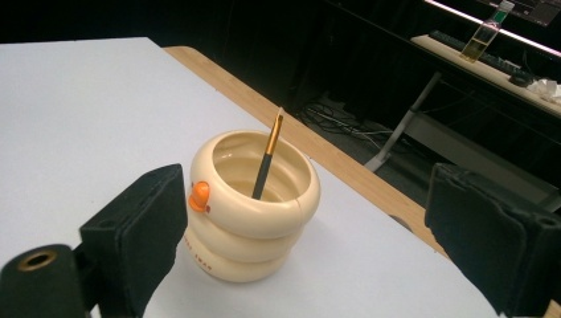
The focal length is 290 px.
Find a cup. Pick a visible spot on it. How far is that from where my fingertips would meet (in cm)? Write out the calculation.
Where the fingertips would meet: at (302, 175), depth ~ 11.2 cm
Cup: at (252, 219), depth ~ 19.0 cm
Forward = object depth - fingertip depth = 19.0 - 11.2 = 7.8 cm
Right of the fingertips ~ -2.7 cm
Down from the fingertips ~ 3.3 cm
Distance = sqrt(forward**2 + right**2 + down**2) = sqrt(7.8**2 + (-2.7)**2 + 3.3**2) = 8.9 cm
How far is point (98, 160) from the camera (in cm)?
29.7
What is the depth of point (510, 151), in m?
1.449
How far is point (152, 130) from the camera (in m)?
0.359
